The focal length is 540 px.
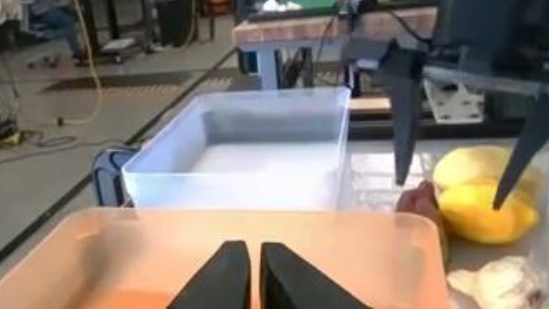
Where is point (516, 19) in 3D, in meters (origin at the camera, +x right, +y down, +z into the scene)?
(0.137, -0.077, 0.329)

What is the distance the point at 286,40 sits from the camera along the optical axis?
5.596ft

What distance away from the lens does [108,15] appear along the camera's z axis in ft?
16.871

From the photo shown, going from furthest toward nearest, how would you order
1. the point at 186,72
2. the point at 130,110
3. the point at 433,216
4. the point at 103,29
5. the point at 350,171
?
the point at 103,29
the point at 186,72
the point at 130,110
the point at 350,171
the point at 433,216

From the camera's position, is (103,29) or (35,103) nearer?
(35,103)

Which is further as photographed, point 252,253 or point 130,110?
point 130,110

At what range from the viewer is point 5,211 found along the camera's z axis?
100.13 inches

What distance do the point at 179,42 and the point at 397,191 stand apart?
516.6cm

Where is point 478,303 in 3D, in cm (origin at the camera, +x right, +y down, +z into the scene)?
(12.4, 9.2, 34.4)

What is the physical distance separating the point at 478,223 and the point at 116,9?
5342mm

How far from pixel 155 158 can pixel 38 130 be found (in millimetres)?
3460

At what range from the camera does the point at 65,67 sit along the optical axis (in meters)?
5.032

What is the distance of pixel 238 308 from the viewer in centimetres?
7.4

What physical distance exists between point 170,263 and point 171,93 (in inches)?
151.59

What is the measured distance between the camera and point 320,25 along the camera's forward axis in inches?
65.97

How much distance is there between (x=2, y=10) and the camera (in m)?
4.357

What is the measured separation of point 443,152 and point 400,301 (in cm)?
28.6

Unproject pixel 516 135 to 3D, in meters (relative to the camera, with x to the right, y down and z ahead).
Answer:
(0.262, -0.020, 0.625)

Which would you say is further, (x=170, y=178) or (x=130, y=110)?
(x=130, y=110)

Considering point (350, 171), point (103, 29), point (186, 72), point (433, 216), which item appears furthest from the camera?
point (103, 29)

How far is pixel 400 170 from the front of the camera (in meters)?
0.398

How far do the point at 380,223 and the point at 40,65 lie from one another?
5.321m

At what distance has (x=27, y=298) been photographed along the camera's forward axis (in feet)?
1.071
